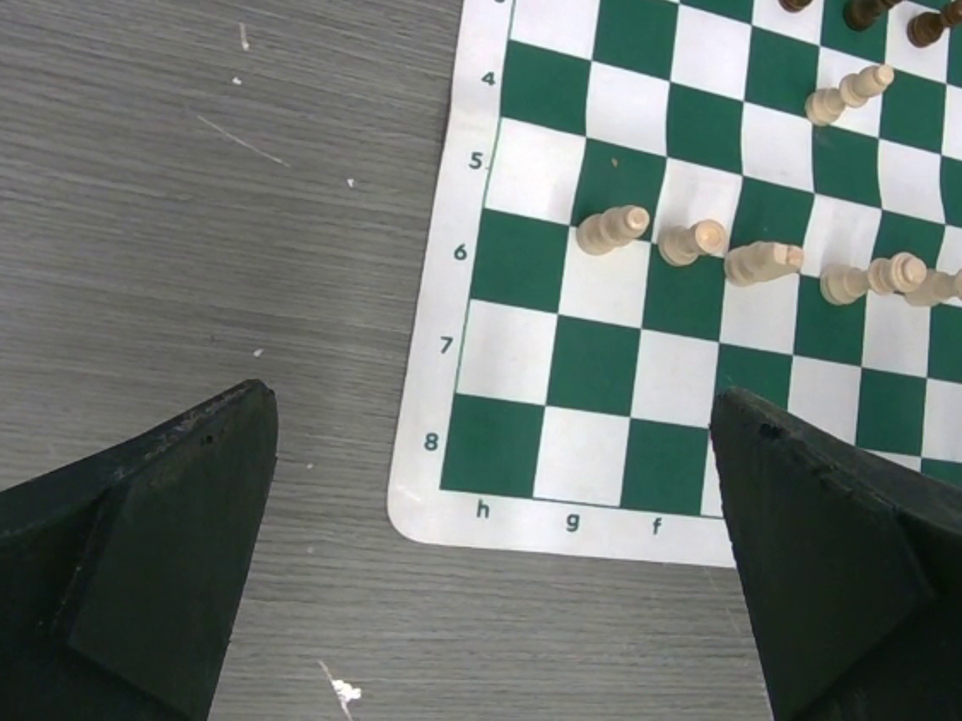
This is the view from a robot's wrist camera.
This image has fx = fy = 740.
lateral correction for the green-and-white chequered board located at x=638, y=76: Right: 6.0cm.
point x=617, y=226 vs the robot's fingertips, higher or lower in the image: Higher.
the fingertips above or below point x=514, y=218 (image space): Below.
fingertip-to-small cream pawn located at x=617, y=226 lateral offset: Right: 4.5cm.
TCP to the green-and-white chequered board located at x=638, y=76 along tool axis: 20.0cm.
